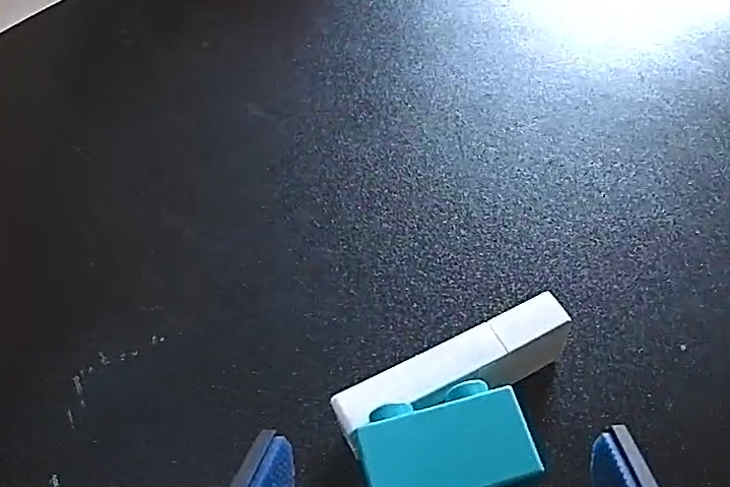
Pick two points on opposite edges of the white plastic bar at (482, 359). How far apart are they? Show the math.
Physical size ≈ 5.7 cm
Endpoints: (340, 430), (570, 317)
Size in the image = √((570 - 340)² + (430 - 317)²) = 256 px
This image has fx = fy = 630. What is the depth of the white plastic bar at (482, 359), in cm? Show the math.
Distance from the camera = focal length × physical size / size in the image = 630 × 5.7 / 256 = 14.0 cm
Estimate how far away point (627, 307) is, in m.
0.166
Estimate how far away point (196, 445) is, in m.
0.143
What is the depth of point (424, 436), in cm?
11.2
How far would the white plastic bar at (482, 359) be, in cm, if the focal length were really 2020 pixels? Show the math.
Distance from the camera = focal length × physical size / size in the image = 2020 × 5.7 / 256 = 45.0 cm
